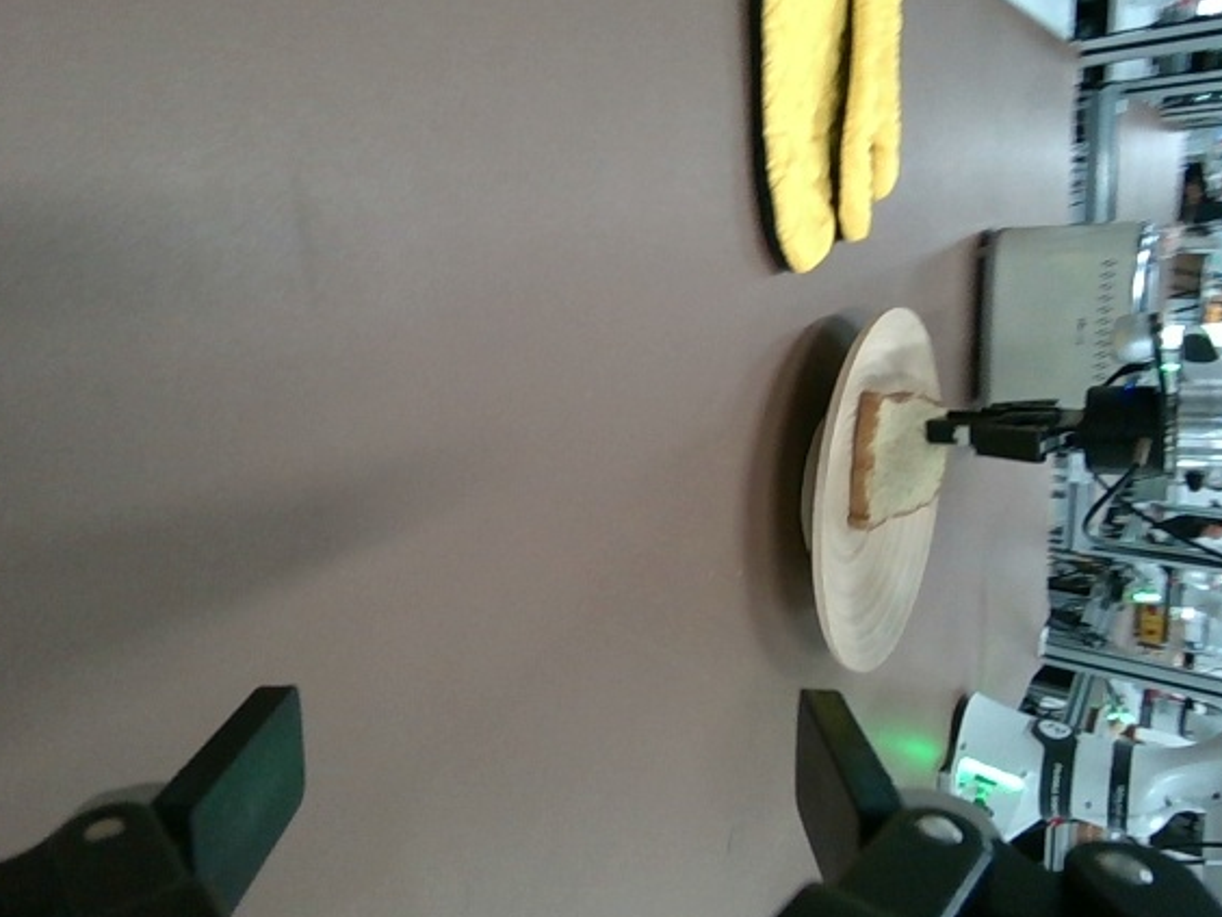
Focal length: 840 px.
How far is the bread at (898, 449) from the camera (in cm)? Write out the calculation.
Physical size ≈ 10.9 cm
Endpoints: (895, 517), (902, 394)
Apparent size = √((902 - 895)² + (517 - 394)²) = 123 px
Distance = focal length · physical size / apparent size = 840 · 10.9 / 123 = 74.4 cm
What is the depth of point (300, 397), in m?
0.298
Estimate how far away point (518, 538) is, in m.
0.399
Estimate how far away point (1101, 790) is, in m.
1.038
